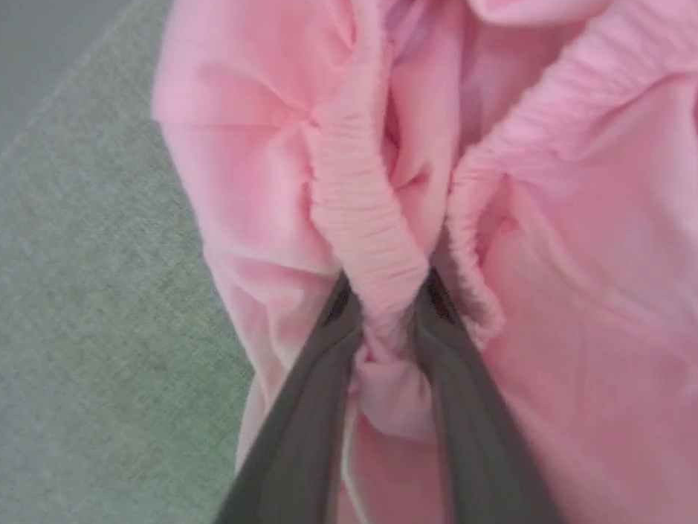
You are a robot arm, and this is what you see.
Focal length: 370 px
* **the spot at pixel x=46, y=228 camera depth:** 10.6 centimetres.
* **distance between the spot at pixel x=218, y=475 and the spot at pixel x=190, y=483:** 1.0 centimetres.
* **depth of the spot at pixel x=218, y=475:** 10.8 centimetres.
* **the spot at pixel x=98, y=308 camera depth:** 10.6 centimetres.
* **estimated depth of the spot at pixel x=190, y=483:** 11.0 centimetres.
